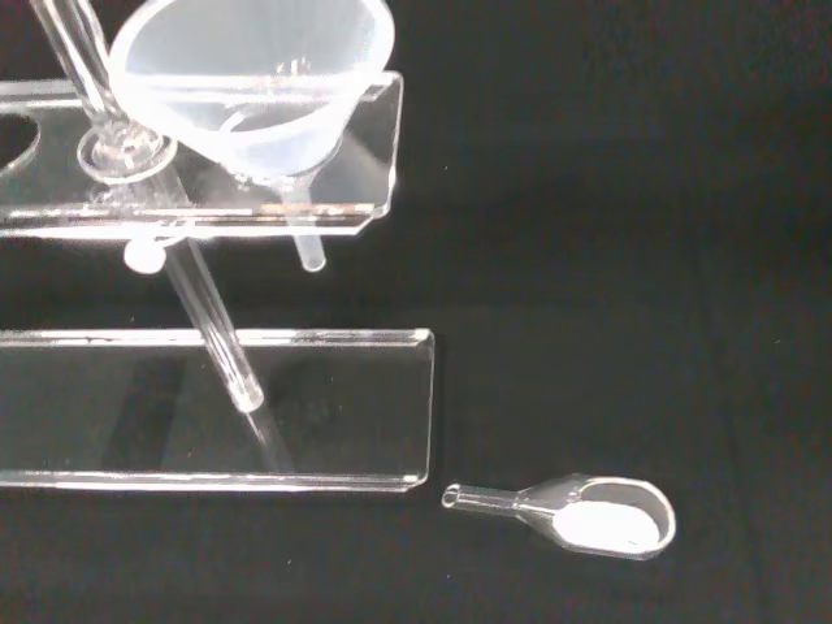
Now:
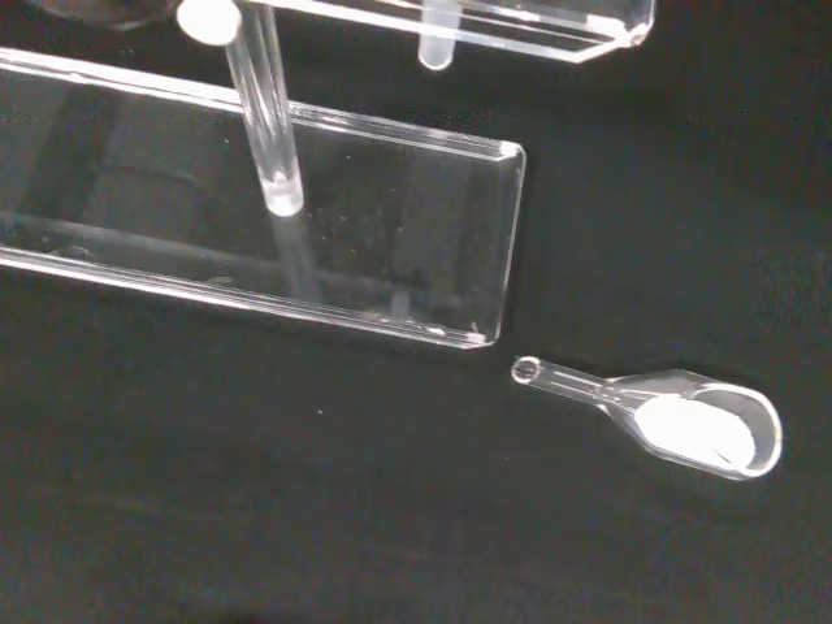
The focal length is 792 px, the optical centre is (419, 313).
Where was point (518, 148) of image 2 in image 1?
[427, 332]
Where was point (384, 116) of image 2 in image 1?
[320, 327]
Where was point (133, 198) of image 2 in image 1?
[132, 421]
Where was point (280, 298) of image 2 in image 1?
[250, 476]
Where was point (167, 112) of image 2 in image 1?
[156, 355]
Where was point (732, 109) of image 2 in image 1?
[591, 277]
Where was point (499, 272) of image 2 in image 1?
[424, 425]
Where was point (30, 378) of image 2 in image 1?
[53, 572]
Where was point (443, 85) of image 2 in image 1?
[364, 297]
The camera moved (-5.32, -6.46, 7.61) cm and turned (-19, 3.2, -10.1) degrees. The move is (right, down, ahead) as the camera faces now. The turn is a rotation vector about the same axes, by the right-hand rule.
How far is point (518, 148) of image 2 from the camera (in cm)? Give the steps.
Same point in image 1: (427, 332)
Lens distortion: small
Without the rotation = (427, 332) rotated by (19, -3.2, 10.1) degrees = (402, 60)
Parallax in x = 402 - 518 = -116 px
Pixels from centre = 402 - 419 = -17 px
Depth = (focal length * move right - pixels from centre * move ahead) / parallax = (792 * (-5.32) - (-17) * 7.61) / (-116) = (-4213.44 - (-129.37)) / (-116) = -4084.07 / (-116) = 35.2 cm
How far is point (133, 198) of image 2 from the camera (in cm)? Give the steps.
Same point in image 1: (132, 421)
Lens distortion: small
Without the rotation = (132, 421) rotated by (19, -3.2, 10.1) degrees = (83, 97)
Parallax in y = 97 - 198 = -101 px
Pixels from centre = 97 - 313 = -216 px
Depth = (focal length * move down - pixels from centre * move ahead) / parallax = (792 * (-6.46) - (-216) * 7.61) / (-101) = (-5116.32 - (-1643.76)) / (-101) = -3472.56 / (-101) = 34.4 cm
